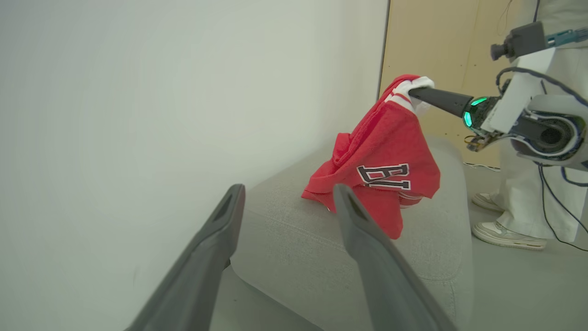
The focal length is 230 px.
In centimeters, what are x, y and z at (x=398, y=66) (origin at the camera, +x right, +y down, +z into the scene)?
(83.6, -74.5, 176.2)

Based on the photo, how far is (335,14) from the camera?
3.356 ft

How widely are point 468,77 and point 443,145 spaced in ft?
3.226

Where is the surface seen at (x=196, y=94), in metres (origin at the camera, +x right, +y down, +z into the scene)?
(-0.240, -0.165, 0.558)

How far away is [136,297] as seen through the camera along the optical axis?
54.4 centimetres

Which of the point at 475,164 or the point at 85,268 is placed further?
the point at 475,164

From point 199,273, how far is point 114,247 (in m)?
0.574

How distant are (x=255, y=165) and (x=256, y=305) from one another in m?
0.435

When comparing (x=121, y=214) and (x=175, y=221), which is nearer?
(x=121, y=214)

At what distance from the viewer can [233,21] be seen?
588mm

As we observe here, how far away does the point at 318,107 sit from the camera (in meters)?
1.076

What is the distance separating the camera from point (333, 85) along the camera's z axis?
1157 mm

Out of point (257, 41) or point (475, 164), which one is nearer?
point (257, 41)

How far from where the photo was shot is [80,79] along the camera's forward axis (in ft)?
1.235

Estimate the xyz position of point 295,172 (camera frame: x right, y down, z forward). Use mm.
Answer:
(9, 37, 702)

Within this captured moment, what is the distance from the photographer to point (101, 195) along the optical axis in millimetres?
443

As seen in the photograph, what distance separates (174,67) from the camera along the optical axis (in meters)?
0.500

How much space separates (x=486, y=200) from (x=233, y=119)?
123.3 cm

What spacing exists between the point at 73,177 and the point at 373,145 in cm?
52.2

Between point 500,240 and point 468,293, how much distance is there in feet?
2.263

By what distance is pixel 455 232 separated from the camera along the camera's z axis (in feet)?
1.441

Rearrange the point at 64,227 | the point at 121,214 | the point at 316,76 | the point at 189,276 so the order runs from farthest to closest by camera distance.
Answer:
1. the point at 316,76
2. the point at 121,214
3. the point at 64,227
4. the point at 189,276

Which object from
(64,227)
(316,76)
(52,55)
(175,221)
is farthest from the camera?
(316,76)
